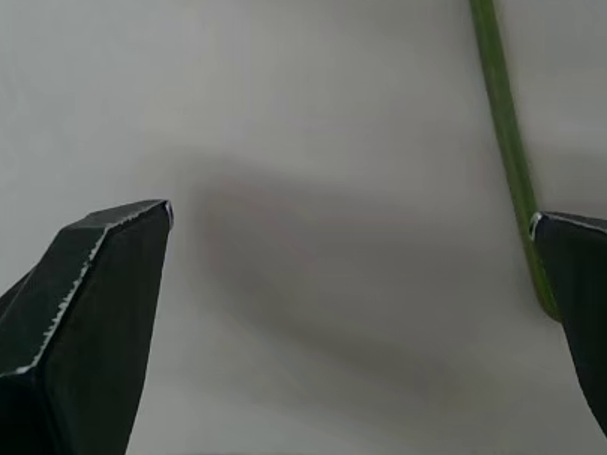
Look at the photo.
Where along the depth axis is the spot at pixel (185, 66), counting from the camera? No need to be exact. Roughly 0.12 m.
How distant is the spot at pixel (337, 307) from the spot at pixel (185, 66)? No need to be exact. Roughly 0.06 m.
Distance of the spot at pixel (375, 226) from camera < 0.047 m? Return a boolean. False
